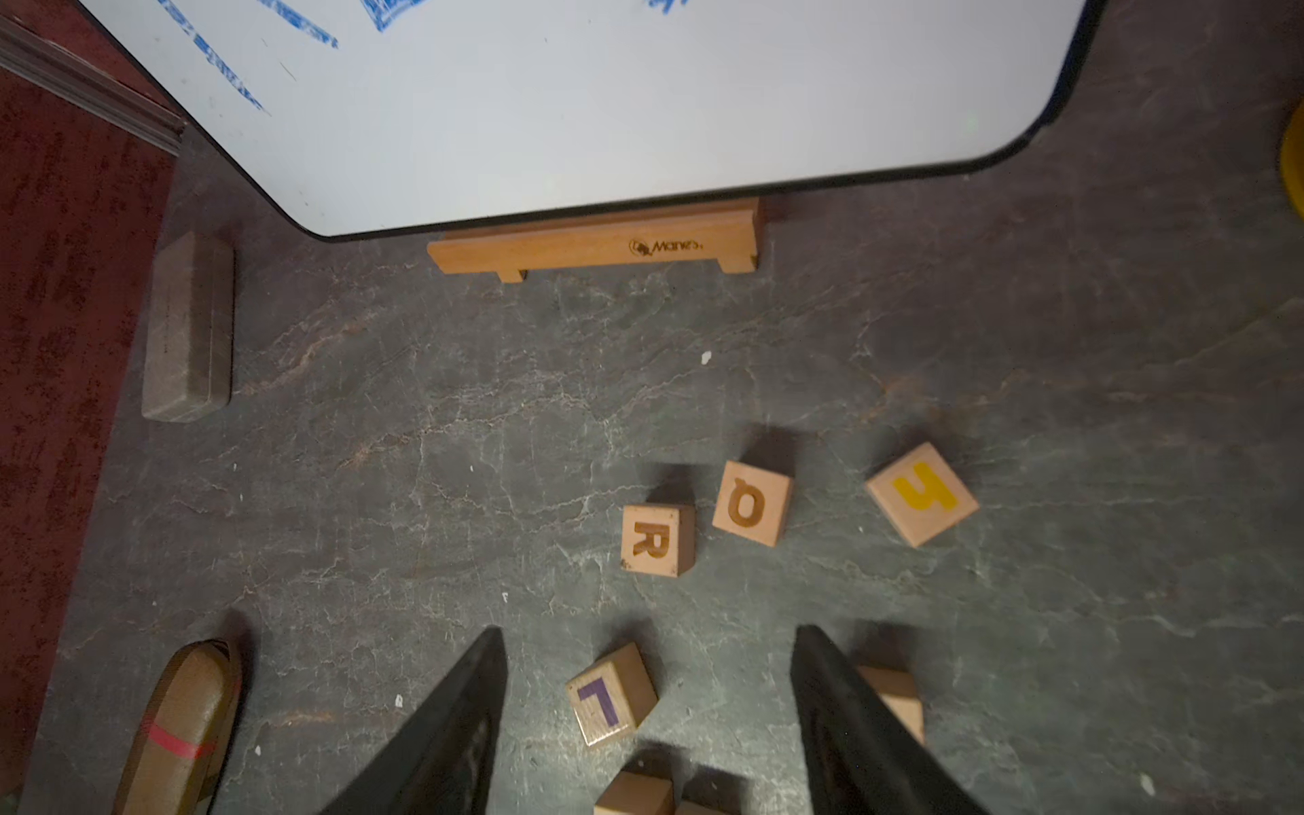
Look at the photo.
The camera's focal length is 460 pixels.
Prompt: To pick up the light-wood letter block at (926,502), how wide is it across (cm)? Return JSON.
Response: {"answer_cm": 3.0}

